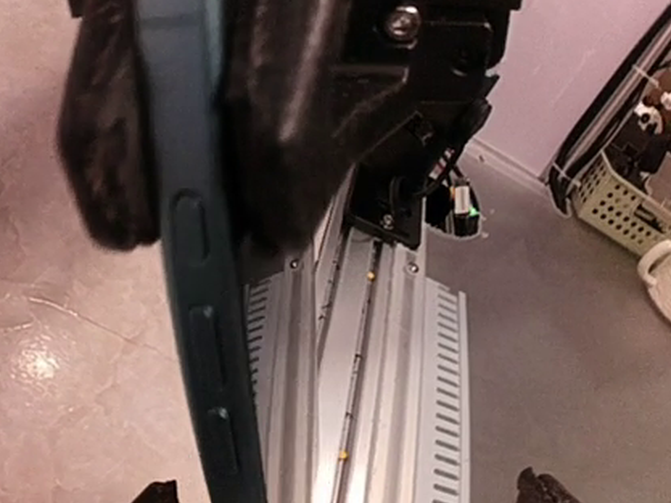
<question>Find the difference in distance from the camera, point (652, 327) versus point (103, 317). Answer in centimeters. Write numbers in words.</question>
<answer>thirty centimetres</answer>
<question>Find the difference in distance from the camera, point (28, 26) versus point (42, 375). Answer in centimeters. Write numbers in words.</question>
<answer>twenty centimetres</answer>
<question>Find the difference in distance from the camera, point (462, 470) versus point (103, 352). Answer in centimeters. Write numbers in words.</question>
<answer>five centimetres</answer>
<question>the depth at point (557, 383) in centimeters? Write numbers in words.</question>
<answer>forty-four centimetres</answer>
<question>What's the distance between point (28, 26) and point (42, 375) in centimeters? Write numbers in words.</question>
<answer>thirty-seven centimetres</answer>
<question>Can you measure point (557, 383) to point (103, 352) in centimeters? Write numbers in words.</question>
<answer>thirty-five centimetres</answer>
